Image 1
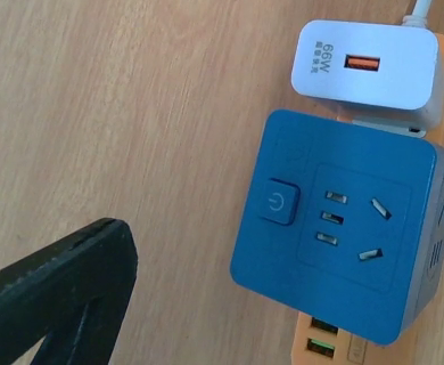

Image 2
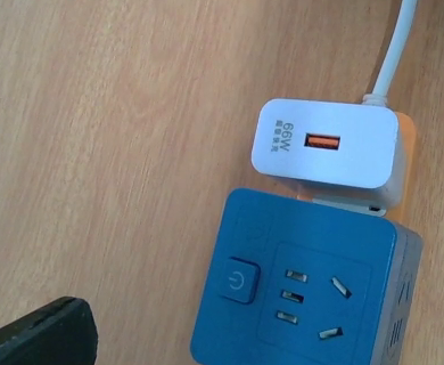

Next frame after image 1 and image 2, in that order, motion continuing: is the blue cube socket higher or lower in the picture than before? Lower.
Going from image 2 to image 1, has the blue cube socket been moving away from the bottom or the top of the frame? The bottom.
